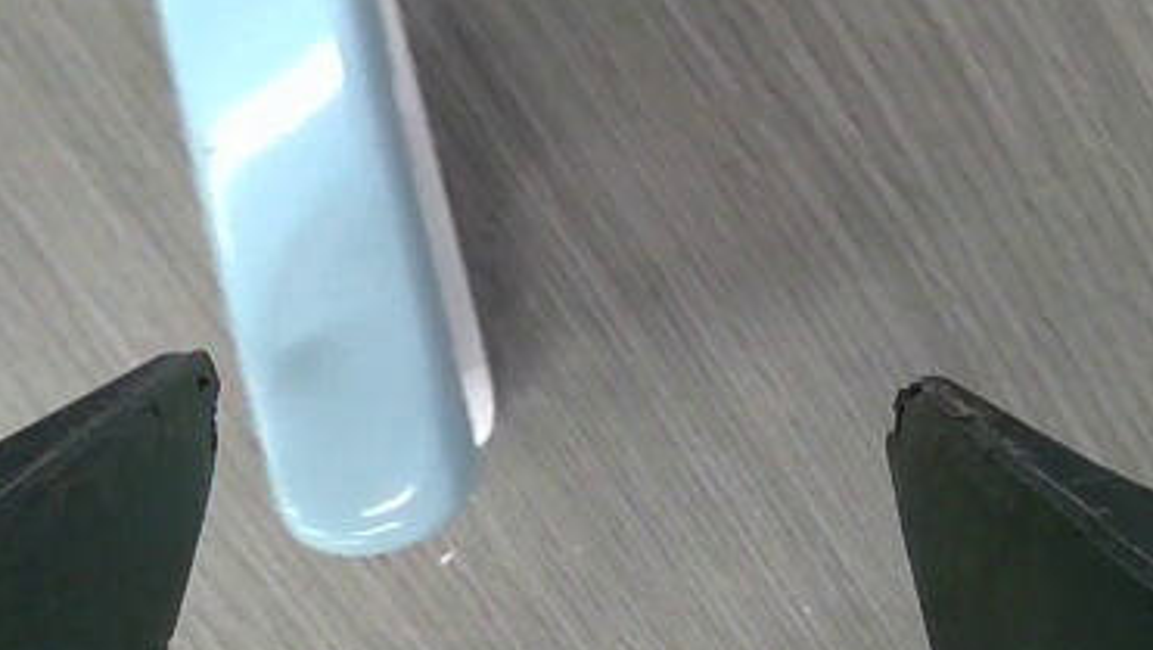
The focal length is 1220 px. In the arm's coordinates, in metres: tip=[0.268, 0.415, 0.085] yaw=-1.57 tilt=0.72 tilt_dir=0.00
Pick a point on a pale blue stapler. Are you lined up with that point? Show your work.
Pale blue stapler: at (349, 297)
Where the gripper would land if it went straight down: (555, 285)
Error right in the picture ≈ -0.027 m
Error up in the picture ≈ 0.007 m
Picture right, in the arm's axes = (cos(yaw), sin(yaw)) = (cos(-1.57), sin(-1.57)) = (0.001, -1.000)
Picture up, in the arm's axes = (-sin(yaw), cos(yaw)) = (1.000, 0.001)
Move = error right · picture right + error up · picture up = -0.027 · (0.001, -1.000) + 0.007 · (1.000, 0.001) = (0.007, 0.027) m
Target = tip + move = (0.268, 0.415) + (0.007, 0.027) = (0.275, 0.442) m
Distance to move = √(0.007² + 0.027²) = 0.028 m
Lined up (within 0.02 m)? 0.028 ≥ 0.02, so no
